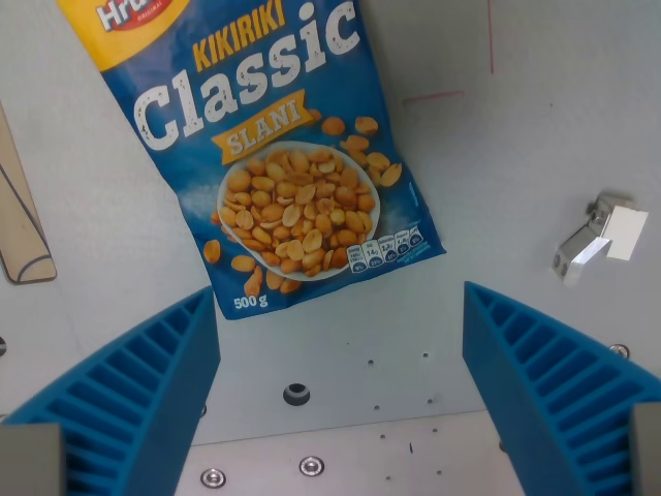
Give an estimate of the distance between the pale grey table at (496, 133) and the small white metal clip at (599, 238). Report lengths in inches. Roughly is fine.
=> 3in
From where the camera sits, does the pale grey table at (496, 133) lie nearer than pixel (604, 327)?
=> yep
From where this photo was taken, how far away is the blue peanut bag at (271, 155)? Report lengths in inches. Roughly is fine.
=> 13in
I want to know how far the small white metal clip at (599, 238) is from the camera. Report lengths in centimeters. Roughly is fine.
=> 36cm
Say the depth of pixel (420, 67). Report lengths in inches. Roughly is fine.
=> 13in
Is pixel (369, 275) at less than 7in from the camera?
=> nope
